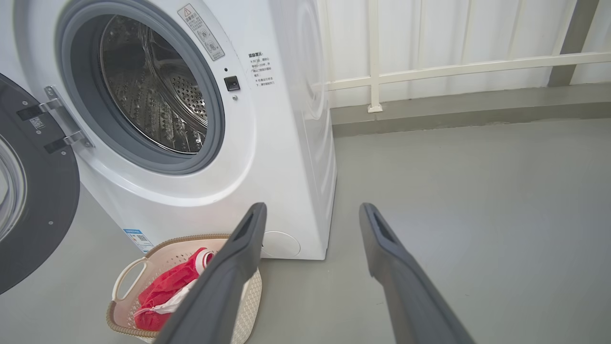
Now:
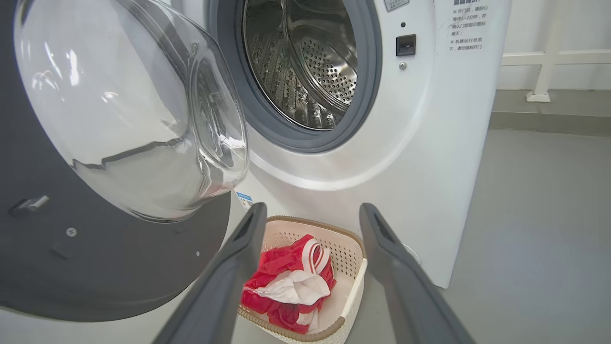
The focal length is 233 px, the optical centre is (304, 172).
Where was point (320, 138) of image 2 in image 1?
[192, 159]
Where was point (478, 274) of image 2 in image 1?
[343, 243]
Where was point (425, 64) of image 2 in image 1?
[247, 95]
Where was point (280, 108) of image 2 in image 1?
[157, 139]
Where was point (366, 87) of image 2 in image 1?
[215, 115]
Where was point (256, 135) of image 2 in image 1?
[134, 168]
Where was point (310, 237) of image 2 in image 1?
[203, 248]
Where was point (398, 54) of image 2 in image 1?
[229, 90]
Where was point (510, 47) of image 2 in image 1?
[350, 74]
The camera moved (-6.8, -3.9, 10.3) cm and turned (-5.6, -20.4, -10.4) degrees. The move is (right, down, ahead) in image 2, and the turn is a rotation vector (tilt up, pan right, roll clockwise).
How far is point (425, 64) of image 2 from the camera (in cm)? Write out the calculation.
In image 1: (247, 95)
Lens distortion: small
Corrected for the turn = (247, 95) rotated by (5.6, 20.4, 10.4) degrees = (348, 68)
Parallax in x = 348 - 425 = -77 px
Pixels from centre = 348 - 304 = 44 px
Depth = (focal length · move right - pixels from centre · move ahead) / parallax = (233 · (-6.8) - 44 · 10.3) / (-77) = (-1584.4 - 453.2) / (-77) = -2037.6 / (-77) = 26.5 cm
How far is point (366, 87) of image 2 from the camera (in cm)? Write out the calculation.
In image 1: (215, 115)
Lens distortion: small
Corrected for the turn = (215, 115) rotated by (5.6, 20.4, 10.4) degrees = (313, 87)
Parallax in x = 313 - 366 = -53 px
Pixels from centre = 313 - 304 = 9 px
Depth = (focal length · move right - pixels from centre · move ahead) / parallax = (233 · (-6.8) - 9 · 10.3) / (-53) = (-1584.4 - 92.7) / (-53) = -1677.1 / (-53) = 31.6 cm
